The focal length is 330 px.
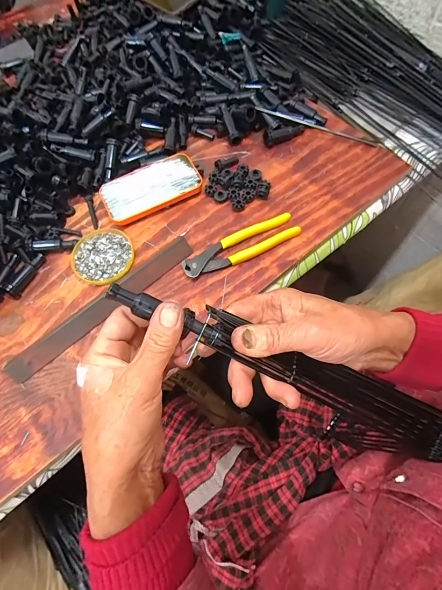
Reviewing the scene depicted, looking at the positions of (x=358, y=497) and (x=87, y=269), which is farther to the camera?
(x=87, y=269)

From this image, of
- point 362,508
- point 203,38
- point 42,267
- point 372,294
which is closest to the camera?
point 362,508

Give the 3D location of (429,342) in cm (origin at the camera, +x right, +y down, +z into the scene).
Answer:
(17.3, 3.9, 27.0)

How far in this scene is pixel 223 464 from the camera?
0.461m

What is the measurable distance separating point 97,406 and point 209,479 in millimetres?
309

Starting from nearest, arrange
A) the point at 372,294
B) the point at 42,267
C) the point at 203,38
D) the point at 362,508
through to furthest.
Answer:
the point at 362,508, the point at 42,267, the point at 203,38, the point at 372,294

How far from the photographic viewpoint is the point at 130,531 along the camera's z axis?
204 millimetres

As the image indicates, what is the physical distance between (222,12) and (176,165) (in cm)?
36.5

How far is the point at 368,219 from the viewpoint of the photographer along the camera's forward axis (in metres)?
0.491

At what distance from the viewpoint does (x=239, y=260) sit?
0.438 meters

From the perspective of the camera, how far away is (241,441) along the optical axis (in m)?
0.487

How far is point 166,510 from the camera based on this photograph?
23.0cm

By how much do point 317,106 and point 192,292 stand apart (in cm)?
40.5

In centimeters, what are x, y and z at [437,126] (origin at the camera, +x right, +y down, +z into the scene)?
(35.2, -27.4, 53.0)

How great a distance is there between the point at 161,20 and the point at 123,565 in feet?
2.620

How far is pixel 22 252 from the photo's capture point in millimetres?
458

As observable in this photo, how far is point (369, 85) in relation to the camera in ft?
1.872

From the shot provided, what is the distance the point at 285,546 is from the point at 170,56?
76.5 centimetres

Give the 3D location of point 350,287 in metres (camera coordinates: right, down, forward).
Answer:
(0.463, -0.026, 1.166)

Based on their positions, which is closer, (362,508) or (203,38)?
(362,508)

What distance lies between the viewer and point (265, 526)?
39.3 cm

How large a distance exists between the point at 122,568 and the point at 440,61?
78.0cm
